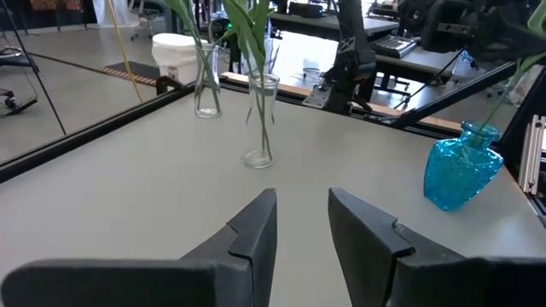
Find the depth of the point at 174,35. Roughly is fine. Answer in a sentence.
The camera is separated from the point at 174,35 by 234 cm.
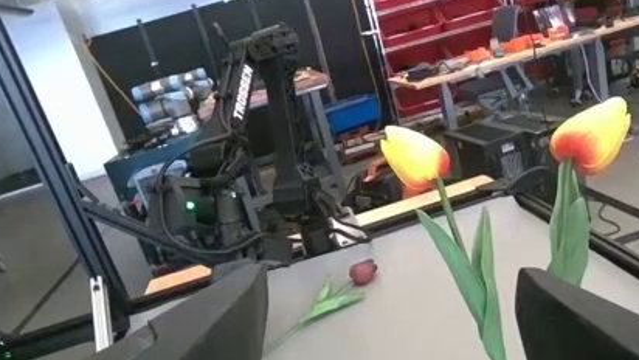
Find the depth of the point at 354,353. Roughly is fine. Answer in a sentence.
The camera is separated from the point at 354,353 by 62 cm.
